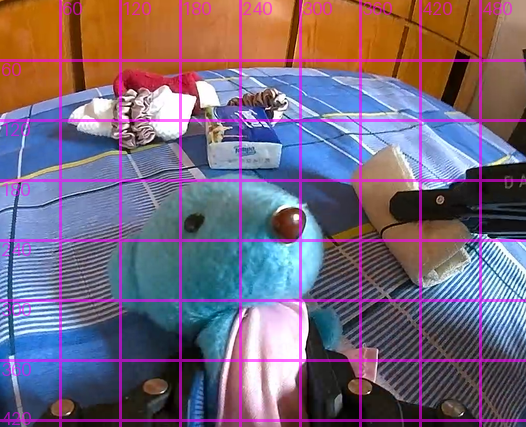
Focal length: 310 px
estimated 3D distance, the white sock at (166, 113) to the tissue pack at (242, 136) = 6.8 centimeters
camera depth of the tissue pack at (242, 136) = 22.5 centimeters
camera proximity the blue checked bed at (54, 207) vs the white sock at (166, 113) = the blue checked bed
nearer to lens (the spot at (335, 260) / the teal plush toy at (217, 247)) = the teal plush toy at (217, 247)
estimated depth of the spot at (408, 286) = 15.7 centimeters
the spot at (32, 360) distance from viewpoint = 9.0 centimeters
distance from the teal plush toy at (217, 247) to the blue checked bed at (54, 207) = 14.5 centimeters
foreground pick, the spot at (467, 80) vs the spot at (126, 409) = the spot at (126, 409)
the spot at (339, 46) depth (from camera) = 60.6 centimeters
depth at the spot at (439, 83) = 91.7 centimeters
